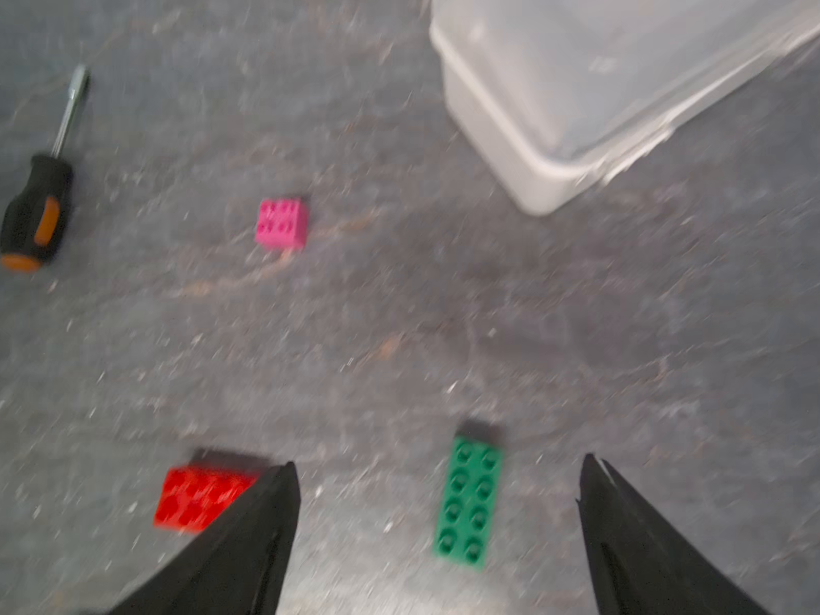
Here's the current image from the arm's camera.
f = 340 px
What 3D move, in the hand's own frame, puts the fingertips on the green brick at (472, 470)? 0.9 in to the right, 4.0 in down and 3.5 in forward
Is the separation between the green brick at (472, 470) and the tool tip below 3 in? no
